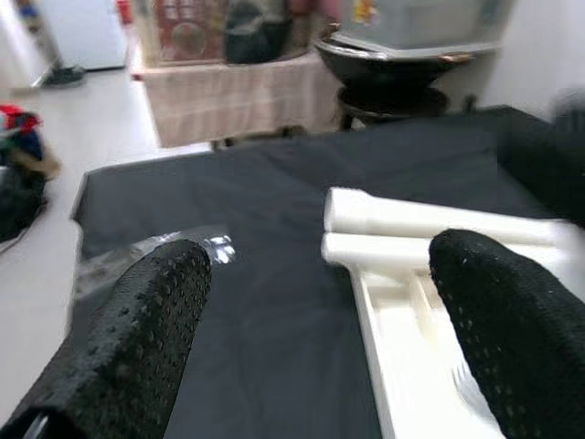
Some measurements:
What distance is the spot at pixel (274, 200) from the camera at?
About 44.0 centimetres.
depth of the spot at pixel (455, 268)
About 8.8 centimetres.
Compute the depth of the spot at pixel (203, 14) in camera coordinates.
81.2 centimetres or so.
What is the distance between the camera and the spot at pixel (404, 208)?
34.0 centimetres from the camera.
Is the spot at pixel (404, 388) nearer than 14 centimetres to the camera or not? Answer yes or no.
no
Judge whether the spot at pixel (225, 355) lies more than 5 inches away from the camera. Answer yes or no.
yes
